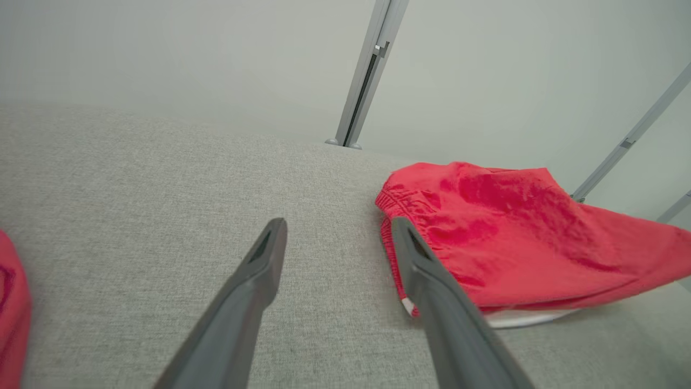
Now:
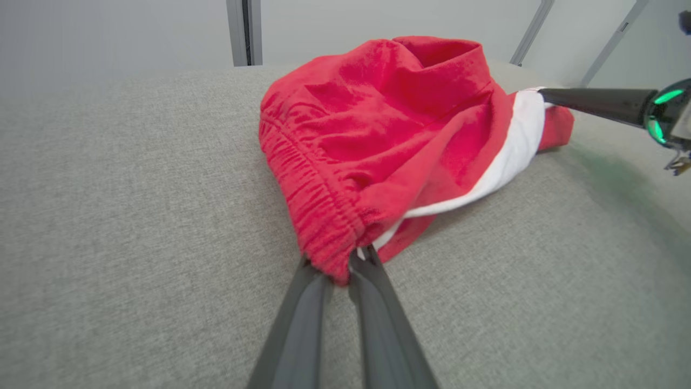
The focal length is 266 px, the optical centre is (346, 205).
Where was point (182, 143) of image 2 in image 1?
[323, 198]
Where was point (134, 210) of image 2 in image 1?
[298, 232]
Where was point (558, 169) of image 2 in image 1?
hidden
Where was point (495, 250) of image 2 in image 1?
[516, 337]
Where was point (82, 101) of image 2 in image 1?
[261, 149]
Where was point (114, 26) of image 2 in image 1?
[266, 90]
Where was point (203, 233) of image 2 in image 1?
[335, 258]
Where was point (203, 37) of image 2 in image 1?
[321, 113]
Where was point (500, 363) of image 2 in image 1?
out of view
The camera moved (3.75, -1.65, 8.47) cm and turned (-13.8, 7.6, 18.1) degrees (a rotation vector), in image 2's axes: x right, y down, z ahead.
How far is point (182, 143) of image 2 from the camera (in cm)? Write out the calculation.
In image 1: (323, 198)
Lens distortion: small
With the camera's turn undone = (323, 198) rotated by (13.8, -7.6, -18.1) degrees = (274, 146)
Shift in x = 274 - 182 = 92 px
Pixels from centre = 274 - 346 = -72 px
Depth = (focal length * move right - pixels from centre * move ahead) / shift = (266 * 3.75 - (-72) * 8.47) / 92 = (997.5 - (-609.84)) / 92 = 1607.34 / 92 = 17.5 cm
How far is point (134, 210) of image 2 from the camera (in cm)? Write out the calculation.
In image 1: (298, 232)
Lens distortion: small
With the camera's turn undone = (298, 232) rotated by (13.8, -7.6, -18.1) degrees = (262, 188)
Shift in x = 262 - 134 = 128 px
Pixels from centre = 262 - 346 = -84 px
Depth = (focal length * move right - pixels from centre * move ahead) / shift = (266 * 3.75 - (-84) * 8.47) / 128 = (997.5 - (-711.48)) / 128 = 1708.98 / 128 = 13.4 cm
